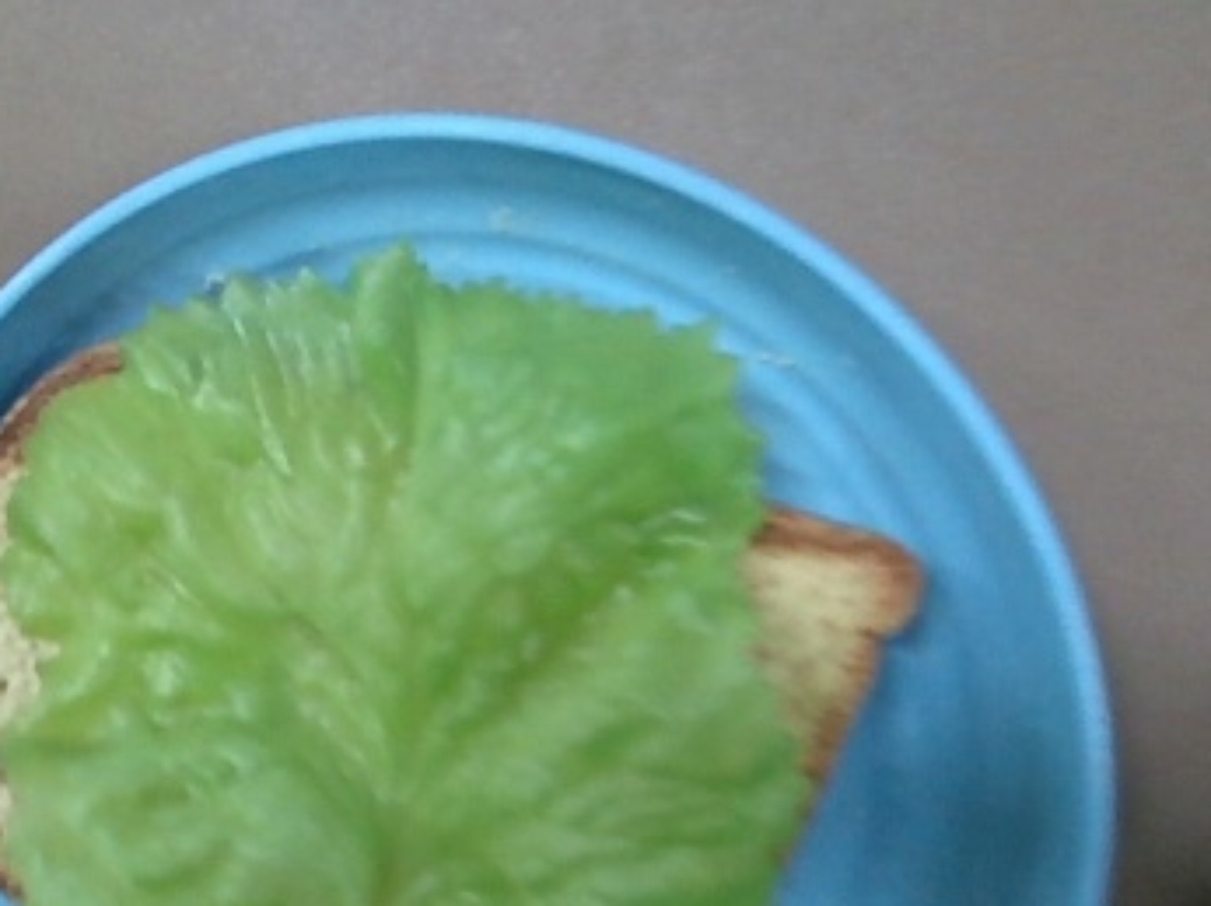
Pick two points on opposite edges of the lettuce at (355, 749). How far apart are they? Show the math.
Physical size ≈ 10.5 cm
Endpoints: (0, 838), (754, 650)
Size in the image = √((754 − 0)² + (838 − 650)²) = 777 px
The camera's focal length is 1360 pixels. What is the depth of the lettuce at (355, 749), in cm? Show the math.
Distance = focal length × physical size / size in the image = 1360 × 10.5 / 777 = 18.4 cm
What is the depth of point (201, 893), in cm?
19.1
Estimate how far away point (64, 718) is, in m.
0.193
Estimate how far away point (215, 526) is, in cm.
18.8
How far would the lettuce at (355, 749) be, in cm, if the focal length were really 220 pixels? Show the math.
Distance = focal length × physical size / size in the image = 220 × 10.5 / 777 = 3.0 cm
